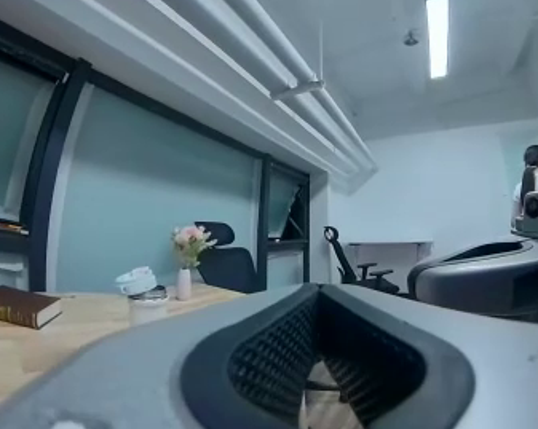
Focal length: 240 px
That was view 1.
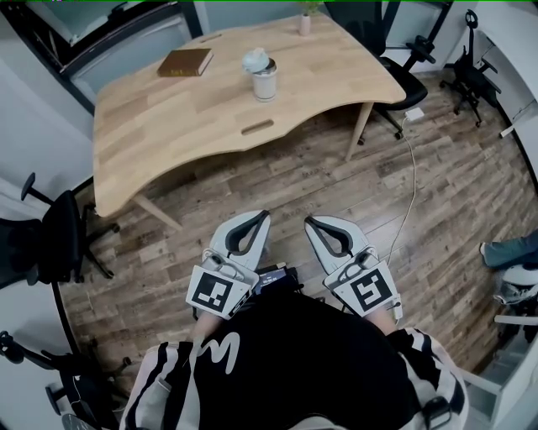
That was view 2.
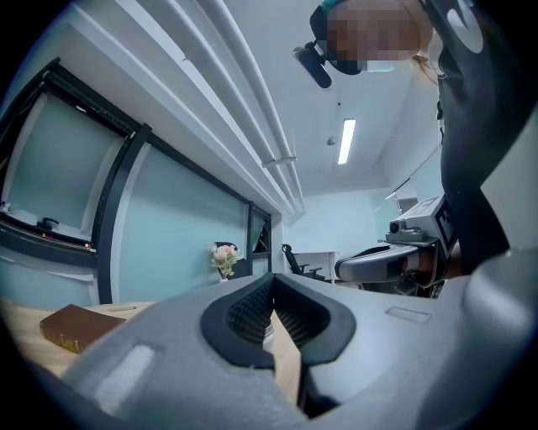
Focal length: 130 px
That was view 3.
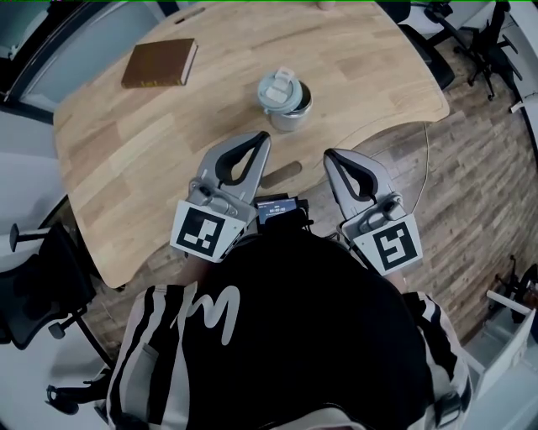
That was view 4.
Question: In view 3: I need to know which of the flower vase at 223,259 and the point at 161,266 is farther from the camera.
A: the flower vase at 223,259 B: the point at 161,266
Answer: B: the point at 161,266

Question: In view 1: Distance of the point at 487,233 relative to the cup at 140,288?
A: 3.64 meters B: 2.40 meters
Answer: A: 3.64 meters

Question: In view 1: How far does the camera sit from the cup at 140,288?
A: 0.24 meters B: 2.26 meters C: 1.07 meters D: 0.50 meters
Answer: D: 0.50 meters

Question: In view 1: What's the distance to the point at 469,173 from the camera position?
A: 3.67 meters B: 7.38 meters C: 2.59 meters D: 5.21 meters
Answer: C: 2.59 meters

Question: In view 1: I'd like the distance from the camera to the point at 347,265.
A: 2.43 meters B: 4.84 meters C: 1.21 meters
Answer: A: 2.43 meters

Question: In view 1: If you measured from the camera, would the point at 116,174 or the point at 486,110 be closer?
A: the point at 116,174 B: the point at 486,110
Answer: A: the point at 116,174

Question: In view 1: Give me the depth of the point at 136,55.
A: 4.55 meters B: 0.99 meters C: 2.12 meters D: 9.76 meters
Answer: B: 0.99 meters

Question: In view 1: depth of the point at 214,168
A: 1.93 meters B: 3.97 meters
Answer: A: 1.93 meters

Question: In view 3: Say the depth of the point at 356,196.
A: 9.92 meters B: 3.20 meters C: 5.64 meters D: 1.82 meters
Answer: B: 3.20 meters

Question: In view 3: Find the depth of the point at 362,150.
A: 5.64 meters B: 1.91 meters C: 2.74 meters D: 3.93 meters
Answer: C: 2.74 meters

